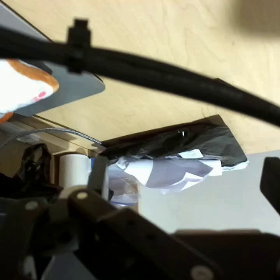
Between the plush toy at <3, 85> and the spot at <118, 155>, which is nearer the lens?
plush toy at <3, 85>
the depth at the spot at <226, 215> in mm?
1378
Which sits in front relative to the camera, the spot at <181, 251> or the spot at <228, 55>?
spot at <181, 251>
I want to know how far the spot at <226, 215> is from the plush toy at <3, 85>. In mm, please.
1307
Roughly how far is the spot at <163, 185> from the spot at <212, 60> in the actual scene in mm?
359
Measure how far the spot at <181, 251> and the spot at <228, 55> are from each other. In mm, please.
316
